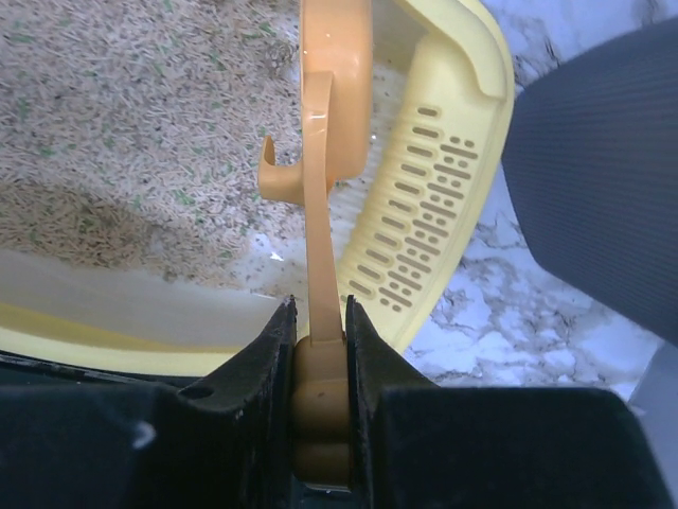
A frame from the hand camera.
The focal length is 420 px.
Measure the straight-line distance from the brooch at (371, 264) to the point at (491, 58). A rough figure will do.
can't see any brooch
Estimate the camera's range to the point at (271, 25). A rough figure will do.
11 inches
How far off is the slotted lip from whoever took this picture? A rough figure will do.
11 inches
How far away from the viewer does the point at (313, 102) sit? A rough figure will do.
6 inches
